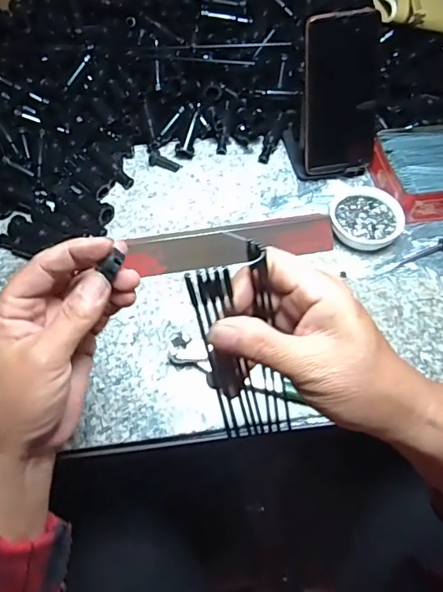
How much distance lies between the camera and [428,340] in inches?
18.43

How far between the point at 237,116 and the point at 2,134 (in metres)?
0.288

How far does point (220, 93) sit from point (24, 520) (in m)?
0.487

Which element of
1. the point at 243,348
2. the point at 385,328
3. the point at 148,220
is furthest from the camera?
the point at 148,220

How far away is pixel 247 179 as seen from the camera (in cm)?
56.2

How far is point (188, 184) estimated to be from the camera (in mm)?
557

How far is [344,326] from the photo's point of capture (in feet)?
0.863

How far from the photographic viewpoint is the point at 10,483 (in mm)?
266

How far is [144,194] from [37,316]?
300 mm

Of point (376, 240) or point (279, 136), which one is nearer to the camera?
point (376, 240)

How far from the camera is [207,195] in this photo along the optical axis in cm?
54.9

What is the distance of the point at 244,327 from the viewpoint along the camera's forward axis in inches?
10.20

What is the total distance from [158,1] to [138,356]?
0.476 m

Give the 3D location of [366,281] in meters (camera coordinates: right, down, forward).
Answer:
(0.144, -0.019, 0.495)

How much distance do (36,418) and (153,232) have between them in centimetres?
30.0

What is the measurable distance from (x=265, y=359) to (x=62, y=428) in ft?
0.405

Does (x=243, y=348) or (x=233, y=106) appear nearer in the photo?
(x=243, y=348)

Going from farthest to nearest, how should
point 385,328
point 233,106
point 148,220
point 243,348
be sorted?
point 233,106 → point 148,220 → point 385,328 → point 243,348

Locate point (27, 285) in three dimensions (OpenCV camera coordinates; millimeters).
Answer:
(-110, -8, 266)

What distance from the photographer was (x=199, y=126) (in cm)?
58.6

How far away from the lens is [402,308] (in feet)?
1.581

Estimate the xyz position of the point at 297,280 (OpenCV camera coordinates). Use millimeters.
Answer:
(41, -11, 269)

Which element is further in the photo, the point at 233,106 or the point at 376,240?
the point at 233,106
